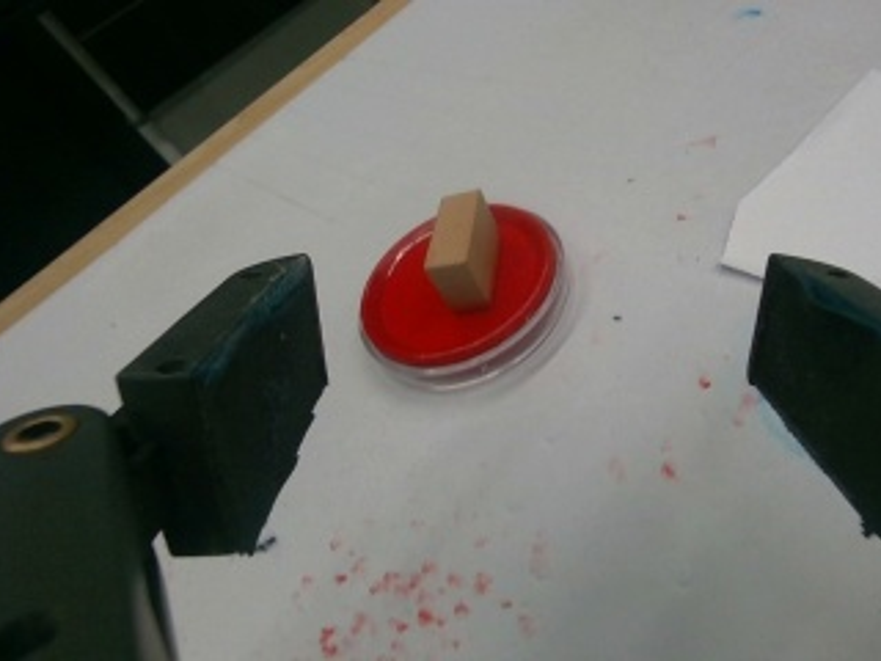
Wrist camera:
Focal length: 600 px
How long is the small tan stamp block in actual size (inches)? Format: JSON
Answer: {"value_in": 1.6}
Depth of the round red ink pad dish from the viewer (inches)? Format: JSON
Answer: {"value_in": 8.6}
What distance is the small tan stamp block from the camera at (inches)? Format: JSON
Answer: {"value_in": 7.5}
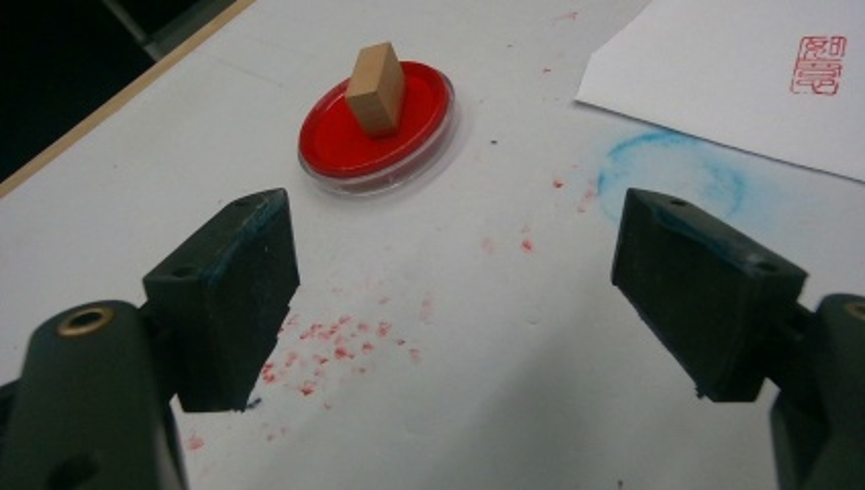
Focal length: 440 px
How long is the small wooden stamp block in actual size (inches)? Format: JSON
Answer: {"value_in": 1.6}
Depth of the small wooden stamp block from the viewer (inches)? Format: JSON
Answer: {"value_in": 7.0}
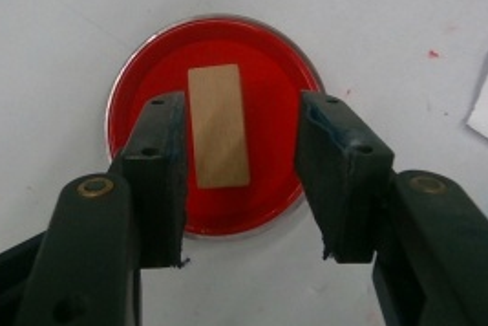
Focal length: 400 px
How long is the small tan block in actual size (inches)? Format: JSON
Answer: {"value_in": 1.3}
Depth of the red dish from the viewer (inches)? Format: JSON
Answer: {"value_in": 5.5}
